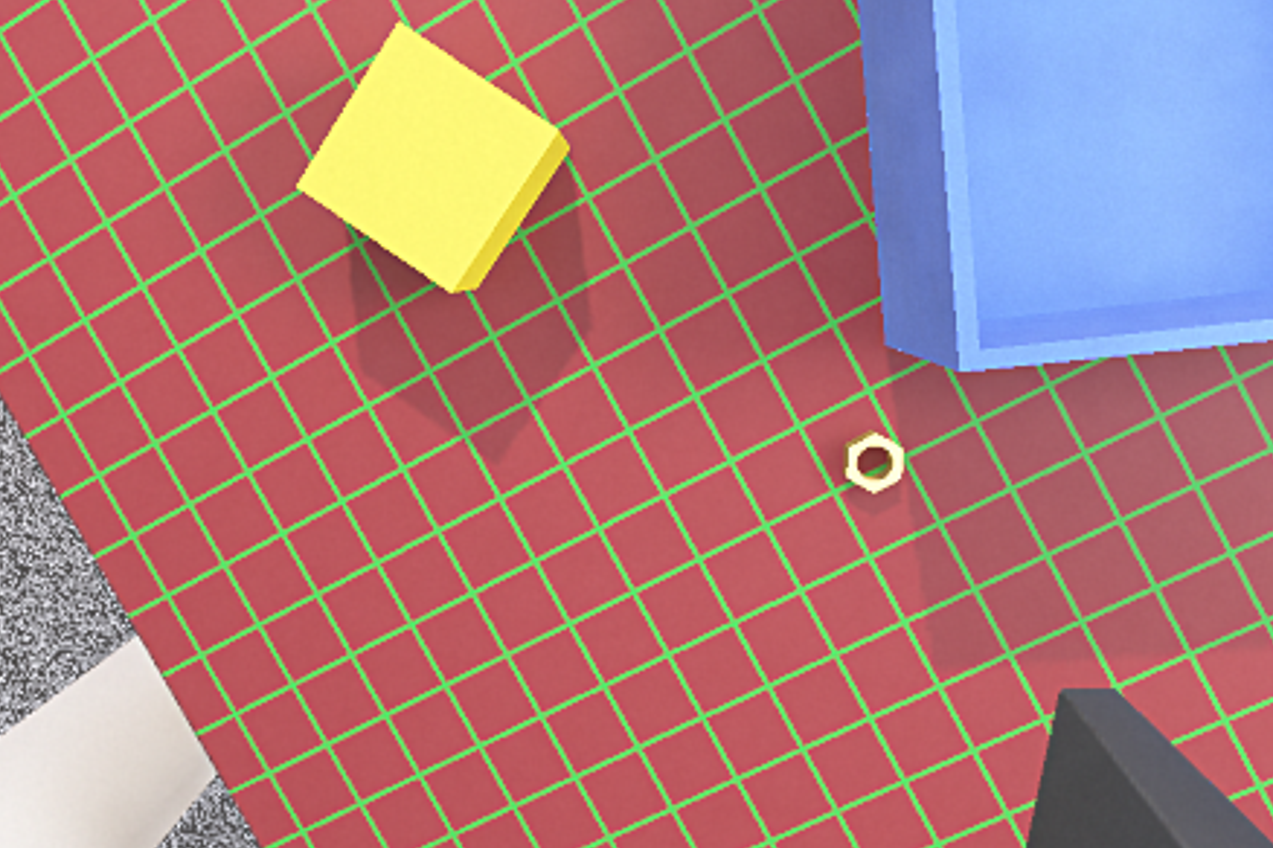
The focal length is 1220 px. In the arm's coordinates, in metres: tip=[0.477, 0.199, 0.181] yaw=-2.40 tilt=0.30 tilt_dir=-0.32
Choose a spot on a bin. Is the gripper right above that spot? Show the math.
Bin: pixel (1132, 36)
Where the gripper would land: (602, 421)
Error right in the image ≈ 0.123 m
Error up in the image ≈ 0.091 m
Image right, in the arm's axes = (cos(yaw), sin(yaw)) = (cos(-2.40), sin(-2.40)) = (-0.737, -0.675)
Image up, in the arm's axes = (-sin(yaw), cos(yaw)) = (0.675, -0.737)
Move = error right * image right + error up * image up = 0.123 * (-0.737, -0.675) + 0.091 * (0.675, -0.737) = (-0.029, -0.150) m
New position = tip + move = (0.477, 0.199) + (-0.029, -0.150) = (0.448, 0.049) m
Distance to move = sqrt((-0.029)^2 + (-0.150)^2) = 0.153 m
Lined up (within 0.02 m)? 0.153 >= 0.02, so no
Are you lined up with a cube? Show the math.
Cube: pixel (434, 161)
Where the gripper would land: (602, 421)
Error right in the image ≈ -0.035 m
Error up in the image ≈ 0.063 m
Image right, in the arm's axes = (cos(yaw), sin(yaw)) = (cos(-2.40), sin(-2.40)) = (-0.737, -0.675)
Image up, in the arm's axes = (-sin(yaw), cos(yaw)) = (0.675, -0.737)
Move = error right * image right + error up * image up = -0.035 * (-0.737, -0.675) + 0.063 * (0.675, -0.737) = (0.068, -0.023) m
New position = tip + move = (0.477, 0.199) + (0.068, -0.023) = (0.545, 0.176) m
Distance to move = sqrt(0.068^2 + (-0.023)^2) = 0.072 m
Lined up (within 0.02 m)? 0.072 >= 0.02, so no
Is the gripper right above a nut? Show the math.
Nut: pixel (884, 474)
Where the gripper would land: (602, 421)
Error right in the image ≈ 0.071 m
Error up in the image ≈ -0.012 m
Image right, in the arm's axes = (cos(yaw), sin(yaw)) = (cos(-2.40), sin(-2.40)) = (-0.737, -0.675)
Image up, in the arm's axes = (-sin(yaw), cos(yaw)) = (0.675, -0.737)
Move = error right * image right + error up * image up = 0.071 * (-0.737, -0.675) + (-0.012) * (0.675, -0.737) = (-0.060, -0.039) m
New position = tip + move = (0.477, 0.199) + (-0.060, -0.039) = (0.417, 0.160) m
Distance to move = sqrt((-0.060)^2 + (-0.039)^2) = 0.072 m
Lined up (within 0.02 m)? 0.072 >= 0.02, so no
